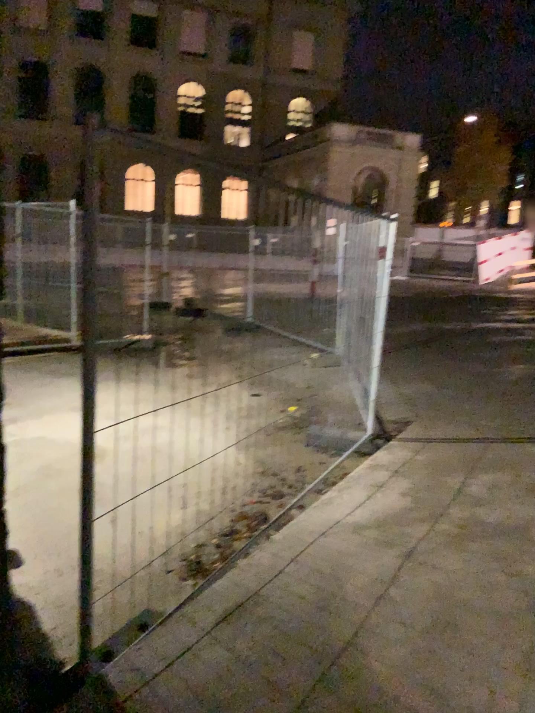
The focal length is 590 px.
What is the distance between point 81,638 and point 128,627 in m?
0.34

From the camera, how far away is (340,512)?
3.47 meters

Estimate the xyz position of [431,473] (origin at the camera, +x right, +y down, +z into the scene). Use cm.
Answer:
(120, 91, 432)

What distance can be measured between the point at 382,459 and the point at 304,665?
2666 millimetres

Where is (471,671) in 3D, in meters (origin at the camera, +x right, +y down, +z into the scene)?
(0.73, 1.15, 2.12)

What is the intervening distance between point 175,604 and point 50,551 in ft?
3.45

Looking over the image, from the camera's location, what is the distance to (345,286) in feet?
13.6

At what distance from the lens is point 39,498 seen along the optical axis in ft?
12.2

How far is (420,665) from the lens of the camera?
2.12 m

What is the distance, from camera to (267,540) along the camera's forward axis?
3.05 m

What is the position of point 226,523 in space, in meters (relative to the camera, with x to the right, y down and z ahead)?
(-0.23, 0.99, 3.36)

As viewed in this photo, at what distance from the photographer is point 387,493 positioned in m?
3.86

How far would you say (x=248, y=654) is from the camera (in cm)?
207

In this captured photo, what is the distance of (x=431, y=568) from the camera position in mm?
2859

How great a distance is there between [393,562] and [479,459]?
2134 mm

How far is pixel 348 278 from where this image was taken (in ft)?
13.6

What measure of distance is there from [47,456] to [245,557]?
2.13 metres
